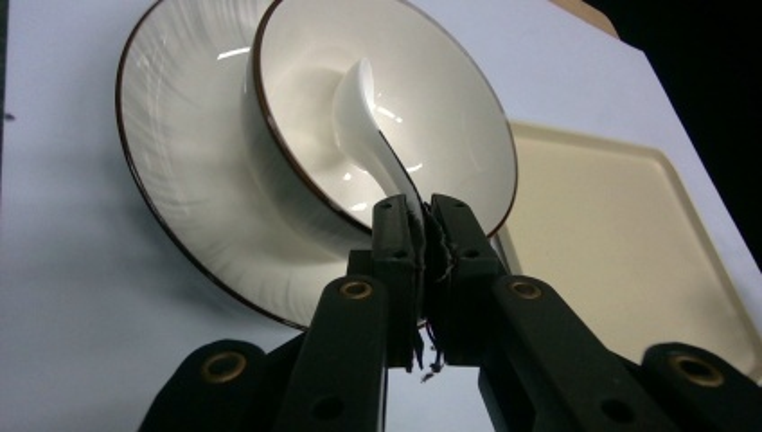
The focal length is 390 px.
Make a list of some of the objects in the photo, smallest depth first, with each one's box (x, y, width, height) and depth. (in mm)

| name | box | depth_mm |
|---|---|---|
| white plate | [117, 0, 230, 326] | 160 |
| white bowl | [244, 0, 274, 245] | 185 |
| beige tray | [500, 124, 262, 256] | 357 |

